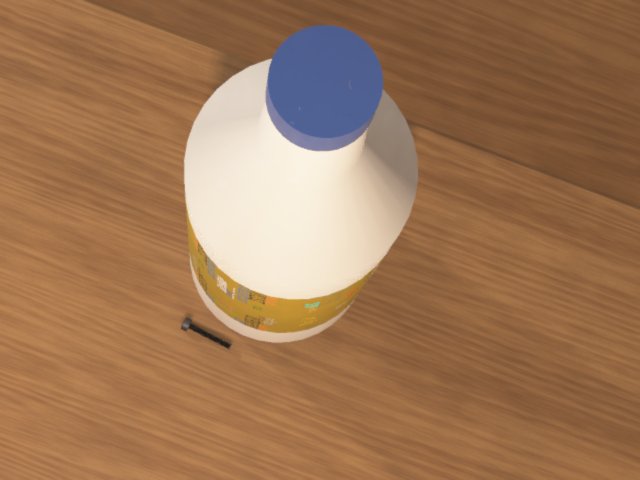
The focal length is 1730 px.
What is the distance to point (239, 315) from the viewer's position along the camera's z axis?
0.674 metres

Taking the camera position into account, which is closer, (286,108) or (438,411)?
(286,108)

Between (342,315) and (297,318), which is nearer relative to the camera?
(297,318)

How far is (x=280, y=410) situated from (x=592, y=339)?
0.138 meters

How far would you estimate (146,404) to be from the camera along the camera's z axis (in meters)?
0.729

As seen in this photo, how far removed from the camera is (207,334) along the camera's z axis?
28.77 inches

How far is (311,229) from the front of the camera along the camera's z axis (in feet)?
1.723

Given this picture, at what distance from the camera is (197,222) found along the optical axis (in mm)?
554

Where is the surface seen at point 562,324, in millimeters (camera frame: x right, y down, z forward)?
(105, 36, 745)

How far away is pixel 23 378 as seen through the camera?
2.385ft

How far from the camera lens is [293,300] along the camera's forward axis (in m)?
0.591

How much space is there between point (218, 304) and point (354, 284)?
0.104 metres

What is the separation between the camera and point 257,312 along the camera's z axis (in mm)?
642

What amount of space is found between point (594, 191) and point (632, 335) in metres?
0.065

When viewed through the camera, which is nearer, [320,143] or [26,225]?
[320,143]

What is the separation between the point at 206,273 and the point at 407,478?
0.499 feet

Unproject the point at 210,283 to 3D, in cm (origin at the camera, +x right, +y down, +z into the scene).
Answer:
(-4.1, 1.6, 65.0)
